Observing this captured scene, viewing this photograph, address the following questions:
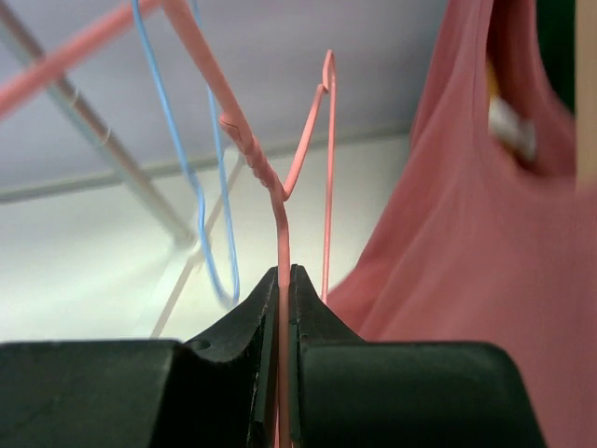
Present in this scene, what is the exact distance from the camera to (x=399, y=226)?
39.4 centimetres

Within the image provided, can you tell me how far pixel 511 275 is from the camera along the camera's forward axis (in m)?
0.16

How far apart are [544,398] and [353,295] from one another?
31.0 centimetres

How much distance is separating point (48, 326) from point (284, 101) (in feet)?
1.61

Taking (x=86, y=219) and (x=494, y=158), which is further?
(x=86, y=219)

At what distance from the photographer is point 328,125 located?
2.061 feet

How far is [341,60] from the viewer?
20.95 inches

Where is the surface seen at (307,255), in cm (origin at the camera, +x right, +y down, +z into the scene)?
(1.0, 4.1, 53.1)

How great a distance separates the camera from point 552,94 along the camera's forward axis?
0.19m

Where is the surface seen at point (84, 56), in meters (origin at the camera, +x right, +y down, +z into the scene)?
(-0.139, -0.110, 0.234)

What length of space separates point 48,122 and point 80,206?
0.15 metres

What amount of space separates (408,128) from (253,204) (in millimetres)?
290

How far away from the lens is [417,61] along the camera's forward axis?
54.3 cm

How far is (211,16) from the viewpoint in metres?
0.46

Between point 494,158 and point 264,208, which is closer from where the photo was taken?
point 494,158

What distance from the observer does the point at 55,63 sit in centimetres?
22.1

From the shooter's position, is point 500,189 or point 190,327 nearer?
point 500,189
